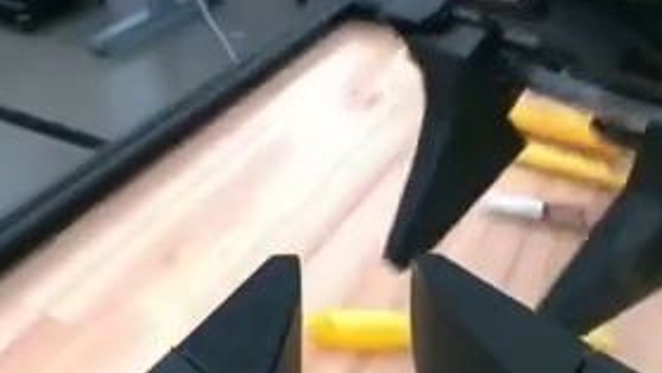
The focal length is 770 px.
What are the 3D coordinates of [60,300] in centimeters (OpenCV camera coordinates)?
(-13.3, 5.6, 37.1)

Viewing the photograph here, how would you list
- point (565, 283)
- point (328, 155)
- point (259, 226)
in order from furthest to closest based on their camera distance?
point (328, 155) → point (259, 226) → point (565, 283)

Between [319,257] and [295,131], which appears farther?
[295,131]

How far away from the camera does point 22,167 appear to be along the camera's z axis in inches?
80.95

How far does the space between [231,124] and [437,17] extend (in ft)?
0.875

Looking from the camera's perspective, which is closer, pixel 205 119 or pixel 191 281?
pixel 191 281

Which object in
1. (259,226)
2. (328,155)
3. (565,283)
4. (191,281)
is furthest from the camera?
(328,155)

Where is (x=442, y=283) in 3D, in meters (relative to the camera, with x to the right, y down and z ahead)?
(0.014, 0.012, 0.096)

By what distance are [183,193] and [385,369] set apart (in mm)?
175

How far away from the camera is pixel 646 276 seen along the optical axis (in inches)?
8.91

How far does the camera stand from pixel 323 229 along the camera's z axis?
16.67 inches

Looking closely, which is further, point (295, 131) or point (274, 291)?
point (295, 131)

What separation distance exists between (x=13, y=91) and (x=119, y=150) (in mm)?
2209

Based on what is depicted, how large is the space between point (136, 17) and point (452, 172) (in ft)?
9.038

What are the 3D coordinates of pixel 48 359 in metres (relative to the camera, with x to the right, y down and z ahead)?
(-0.126, 0.077, 0.338)

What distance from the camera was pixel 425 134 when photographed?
0.272 metres

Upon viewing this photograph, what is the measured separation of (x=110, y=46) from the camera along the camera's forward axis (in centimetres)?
271.1

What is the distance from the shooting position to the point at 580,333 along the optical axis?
0.231 meters

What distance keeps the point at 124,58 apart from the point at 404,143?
7.679ft

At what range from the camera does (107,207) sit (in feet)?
1.435

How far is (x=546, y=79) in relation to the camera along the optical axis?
26.4 cm

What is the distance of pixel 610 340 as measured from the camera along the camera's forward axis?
14.01 inches

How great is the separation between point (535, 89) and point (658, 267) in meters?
0.075
